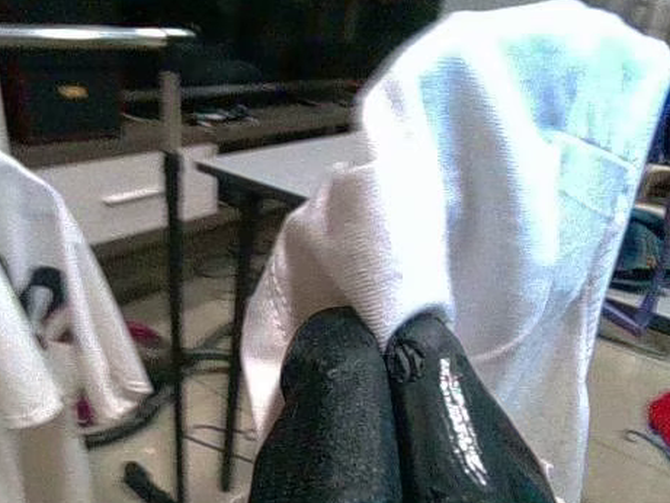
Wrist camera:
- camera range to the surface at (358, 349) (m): 0.074
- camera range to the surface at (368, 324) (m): 0.080
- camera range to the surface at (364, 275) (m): 0.087
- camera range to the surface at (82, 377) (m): 0.640
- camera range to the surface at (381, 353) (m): 0.075
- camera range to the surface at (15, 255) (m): 0.608
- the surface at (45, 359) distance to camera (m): 0.628
